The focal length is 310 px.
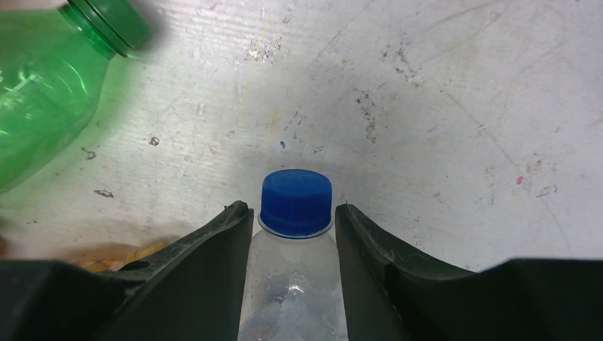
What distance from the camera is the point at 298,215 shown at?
0.130 m

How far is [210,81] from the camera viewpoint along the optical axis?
0.532 ft

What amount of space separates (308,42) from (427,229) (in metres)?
0.135

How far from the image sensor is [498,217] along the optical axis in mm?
197

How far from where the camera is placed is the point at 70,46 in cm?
12.6

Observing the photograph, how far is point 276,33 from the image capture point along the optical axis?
0.516 feet

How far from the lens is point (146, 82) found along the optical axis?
0.161m

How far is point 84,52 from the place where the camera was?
13.1 centimetres

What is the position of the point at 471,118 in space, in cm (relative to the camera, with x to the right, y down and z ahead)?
(9.9, -2.9, 17.7)

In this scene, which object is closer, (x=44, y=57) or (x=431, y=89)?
(x=44, y=57)

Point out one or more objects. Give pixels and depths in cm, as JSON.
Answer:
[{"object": "green bottle", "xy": [43, 85], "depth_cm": 12.1}, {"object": "blue cap", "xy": [296, 201], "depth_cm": 12.9}]

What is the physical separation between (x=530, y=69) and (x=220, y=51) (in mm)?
170

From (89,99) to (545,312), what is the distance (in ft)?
0.554

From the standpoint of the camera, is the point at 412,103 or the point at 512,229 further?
the point at 512,229

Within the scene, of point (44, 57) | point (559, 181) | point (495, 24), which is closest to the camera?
point (44, 57)

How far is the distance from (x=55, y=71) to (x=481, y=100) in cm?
20.8

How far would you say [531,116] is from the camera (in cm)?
17.8

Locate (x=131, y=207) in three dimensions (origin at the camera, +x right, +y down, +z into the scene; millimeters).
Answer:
(-99, 22, 181)
